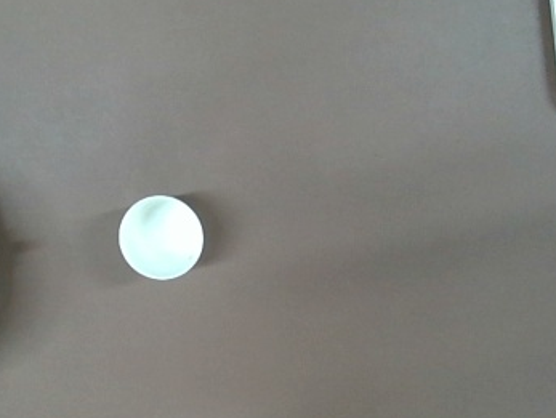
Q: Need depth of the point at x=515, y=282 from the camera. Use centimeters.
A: 68.7
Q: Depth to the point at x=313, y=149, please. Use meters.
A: 0.649
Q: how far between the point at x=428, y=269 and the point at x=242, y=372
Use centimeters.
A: 22.5
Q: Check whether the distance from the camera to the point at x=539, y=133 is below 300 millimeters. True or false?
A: false
